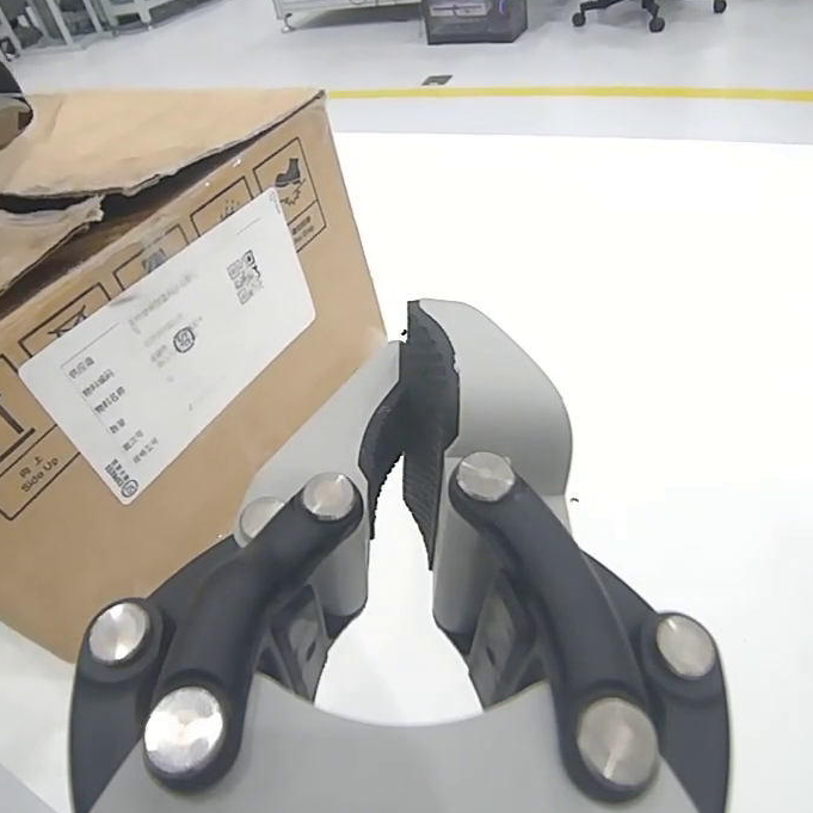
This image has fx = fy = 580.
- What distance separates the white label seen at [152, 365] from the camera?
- approximately 22.8 cm
